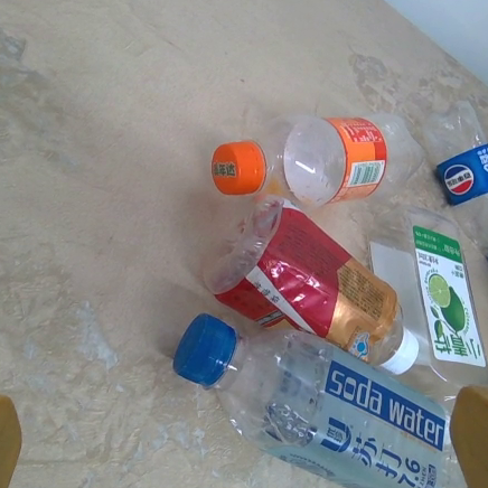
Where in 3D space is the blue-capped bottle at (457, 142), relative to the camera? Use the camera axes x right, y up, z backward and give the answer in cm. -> [21.0, 9.9, -39.5]
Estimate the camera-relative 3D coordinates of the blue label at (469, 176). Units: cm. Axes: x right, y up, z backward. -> [21.4, 6.6, -38.2]
